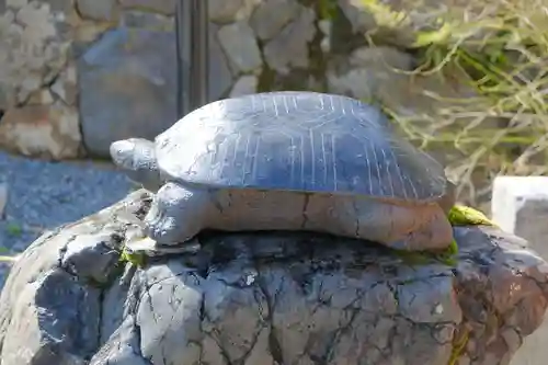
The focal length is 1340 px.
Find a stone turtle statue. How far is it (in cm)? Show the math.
Location: (288, 173)
Edge pixels: (111, 154), (449, 186)
Span in pixels = √((449 - 111)² + (186 - 154)²) = 340 px
Actual span ≈ 46.0 cm
Distance from the camera = focal length · actual span / span in pixels = 1340 · 46.0 / 340 = 181.3 cm
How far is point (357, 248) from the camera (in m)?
1.869
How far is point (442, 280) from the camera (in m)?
1.825
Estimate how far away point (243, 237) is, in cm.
187.7
